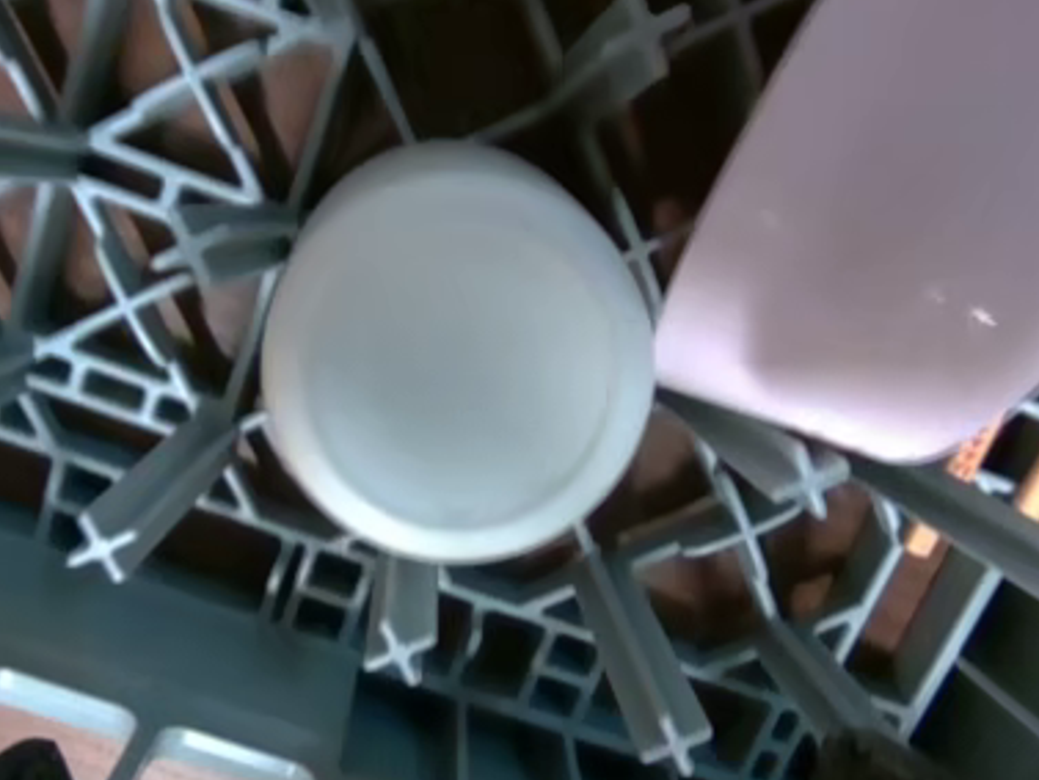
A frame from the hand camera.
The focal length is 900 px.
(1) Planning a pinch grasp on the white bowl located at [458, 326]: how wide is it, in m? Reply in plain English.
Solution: roughly 0.058 meters
